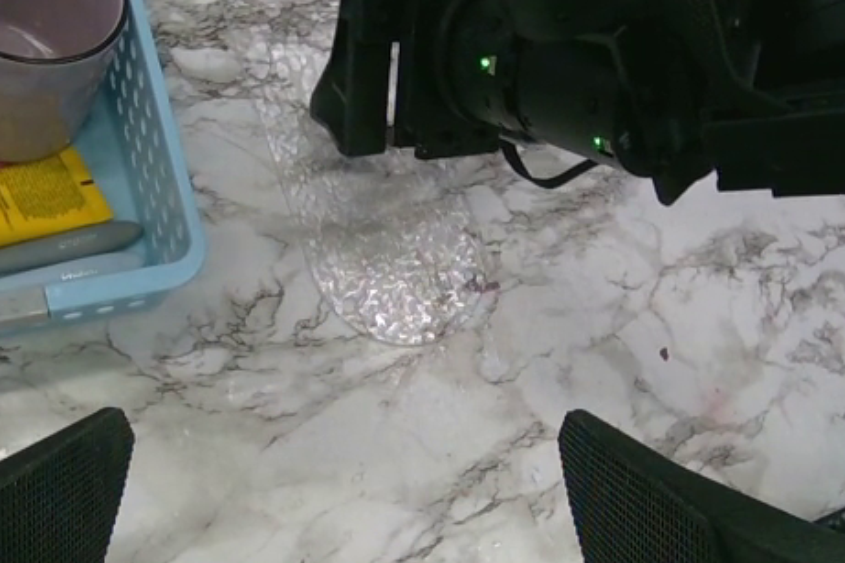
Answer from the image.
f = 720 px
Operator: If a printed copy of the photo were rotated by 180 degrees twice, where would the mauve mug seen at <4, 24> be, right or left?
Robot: Left
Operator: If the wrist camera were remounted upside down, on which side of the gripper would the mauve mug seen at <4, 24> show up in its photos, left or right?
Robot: Right
